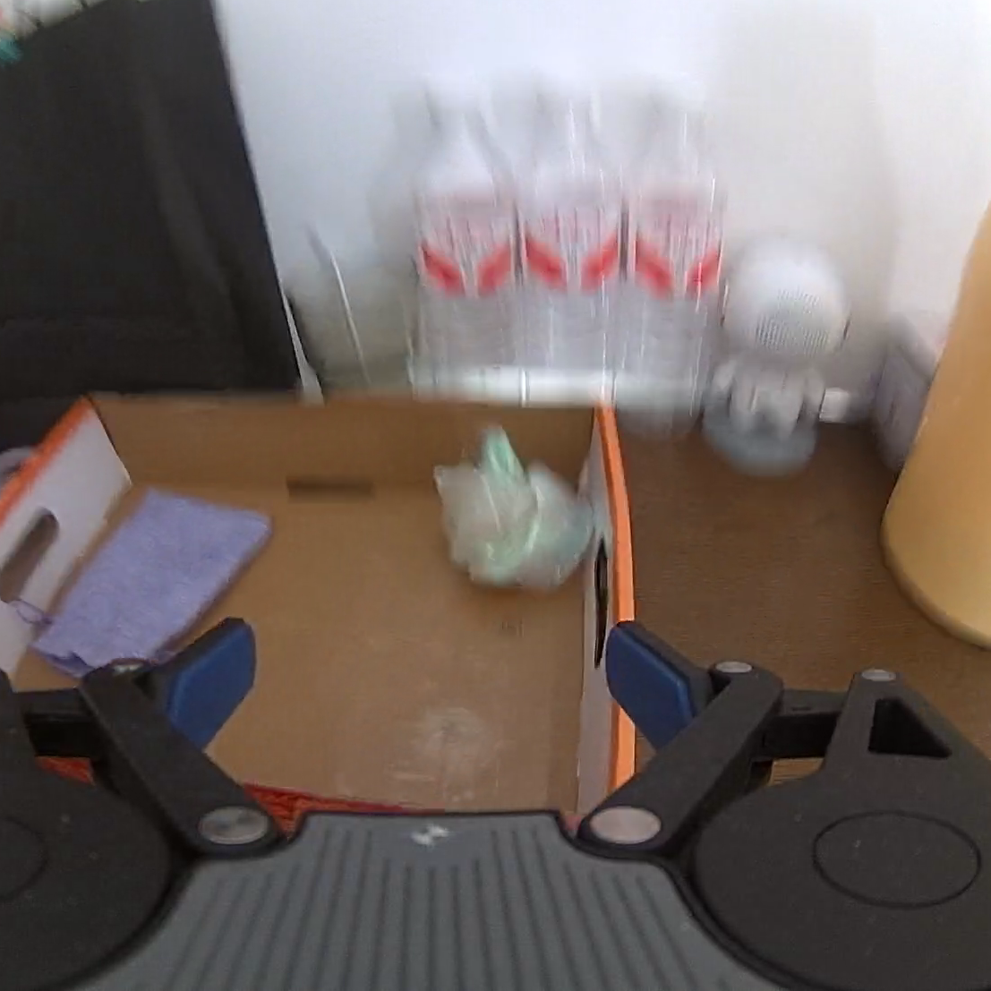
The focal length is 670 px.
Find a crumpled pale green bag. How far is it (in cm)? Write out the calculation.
Pixel: (512, 522)
Endpoints: (438, 466), (573, 573)
Span in the image = sqrt((573 - 438)**2 + (573 - 466)**2) = 172 px
True span ~ 8.5 cm
Distance from the camera = focal length * true span / span in the image = 670 * 8.5 / 172 = 33.1 cm
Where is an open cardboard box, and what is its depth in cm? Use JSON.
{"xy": [396, 687], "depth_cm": 29.7}
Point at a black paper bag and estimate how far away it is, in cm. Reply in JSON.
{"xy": [82, 213], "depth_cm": 32.7}
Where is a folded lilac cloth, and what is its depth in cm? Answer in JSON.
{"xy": [163, 576], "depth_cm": 35.3}
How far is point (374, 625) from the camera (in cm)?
32.6
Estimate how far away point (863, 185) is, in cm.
33.7
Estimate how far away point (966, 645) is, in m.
0.266
